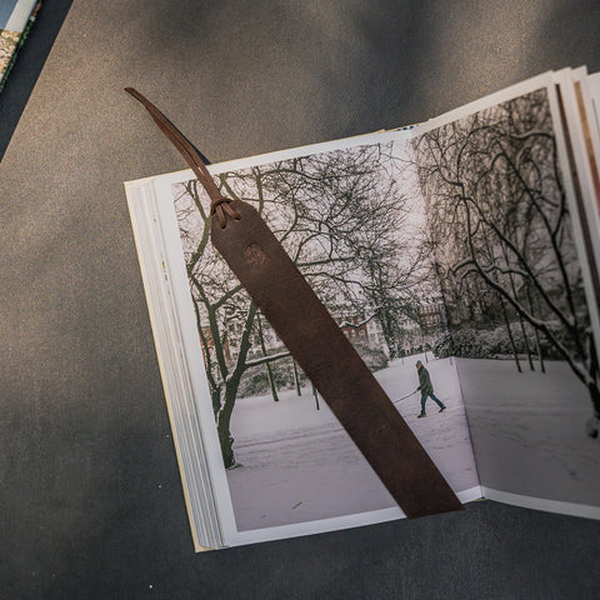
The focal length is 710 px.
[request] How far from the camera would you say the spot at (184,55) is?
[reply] ~39 cm
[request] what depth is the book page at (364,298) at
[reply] ~37 cm
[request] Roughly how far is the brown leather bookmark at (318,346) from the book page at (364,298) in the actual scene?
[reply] ~3 cm
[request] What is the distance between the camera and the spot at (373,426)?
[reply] ~37 cm
